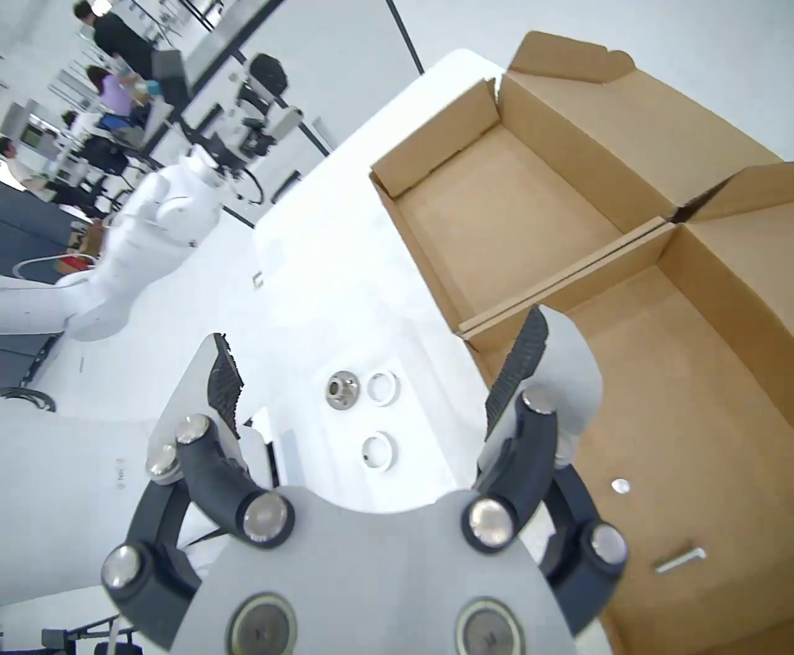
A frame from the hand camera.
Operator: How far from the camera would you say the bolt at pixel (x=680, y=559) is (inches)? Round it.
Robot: Approx. 8 in
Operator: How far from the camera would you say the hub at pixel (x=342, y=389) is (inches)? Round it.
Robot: Approx. 16 in
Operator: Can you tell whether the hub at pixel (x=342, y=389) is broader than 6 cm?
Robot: No
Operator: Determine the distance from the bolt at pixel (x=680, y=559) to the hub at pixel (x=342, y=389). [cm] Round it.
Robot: Approx. 37 cm
